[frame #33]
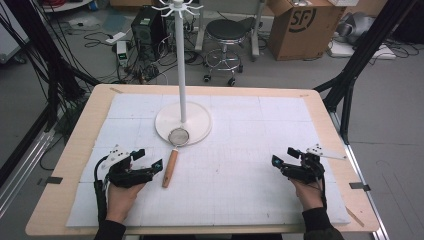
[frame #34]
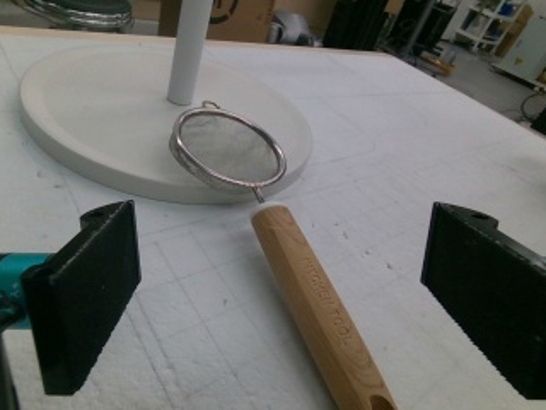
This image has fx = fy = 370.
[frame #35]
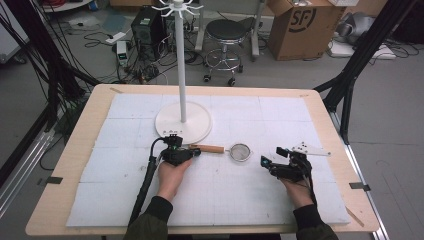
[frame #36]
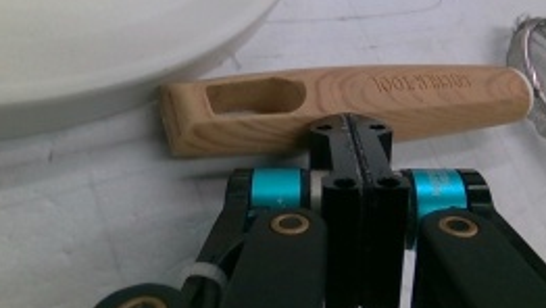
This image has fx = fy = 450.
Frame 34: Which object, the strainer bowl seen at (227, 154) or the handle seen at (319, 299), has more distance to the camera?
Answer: The strainer bowl.
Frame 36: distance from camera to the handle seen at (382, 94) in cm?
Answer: 10.2 cm.
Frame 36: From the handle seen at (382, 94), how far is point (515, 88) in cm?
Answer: 5.6 cm.
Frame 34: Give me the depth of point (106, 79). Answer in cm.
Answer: 26.7 cm.
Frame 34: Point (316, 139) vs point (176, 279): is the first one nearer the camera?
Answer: No.
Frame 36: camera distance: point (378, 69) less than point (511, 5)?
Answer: Yes.
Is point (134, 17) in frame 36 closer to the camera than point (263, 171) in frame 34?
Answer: Yes.
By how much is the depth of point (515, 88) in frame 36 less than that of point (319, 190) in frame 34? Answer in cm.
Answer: 13.0 cm.
